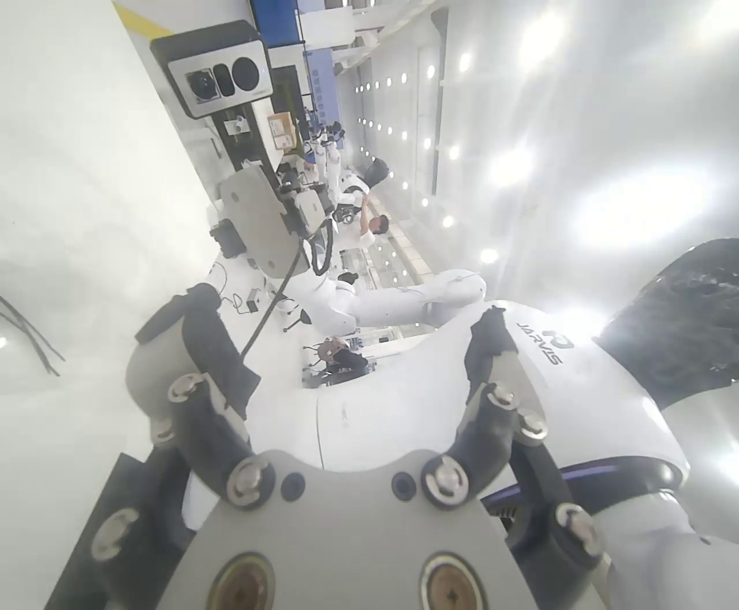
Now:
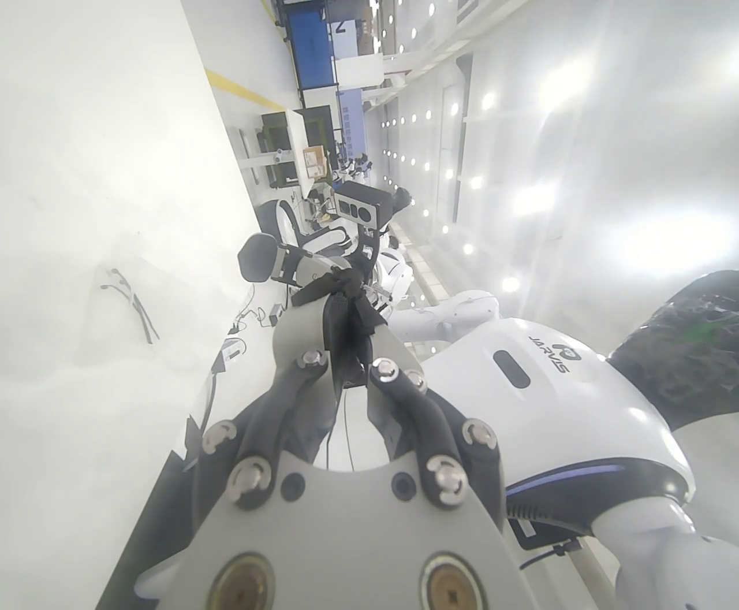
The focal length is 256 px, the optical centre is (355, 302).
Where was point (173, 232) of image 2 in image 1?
[81, 219]
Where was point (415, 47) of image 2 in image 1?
[387, 1]
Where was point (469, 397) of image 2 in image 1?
[452, 394]
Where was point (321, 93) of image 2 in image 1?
[286, 53]
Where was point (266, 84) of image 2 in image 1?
hidden
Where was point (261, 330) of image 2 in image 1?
[239, 318]
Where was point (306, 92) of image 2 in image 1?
[270, 51]
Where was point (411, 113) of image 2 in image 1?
[385, 76]
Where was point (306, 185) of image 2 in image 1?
[275, 158]
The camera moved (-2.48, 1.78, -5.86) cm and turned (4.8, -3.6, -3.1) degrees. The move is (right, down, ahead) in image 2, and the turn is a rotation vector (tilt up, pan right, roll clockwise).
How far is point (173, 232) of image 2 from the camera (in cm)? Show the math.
In image 1: (81, 219)
Lens distortion: small
With the camera's turn undone = (81, 219) rotated by (-4.8, 3.6, 3.1) degrees = (123, 233)
Disparity in x = 123 - 173 = -50 px
Pixels from centre = 123 - 355 = -232 px
Depth = (focal length × move right - pixels from centre × move ahead) / disparity = (256 × (-2.48) - (-232) × (-5.86)) / (-50) = (-634.88 - 1359.52) / (-50) = -1994.4 / (-50) = 39.9 cm
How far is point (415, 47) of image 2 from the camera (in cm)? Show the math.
In image 1: (387, 1)
Lens distortion: small
With the camera's turn undone = (387, 1) rotated by (-4.8, 3.6, 3.1) degrees = (414, 47)
Disparity in x = 414 - 415 = -1 px, too small to triangulate
Depth ≈ 549.3 cm
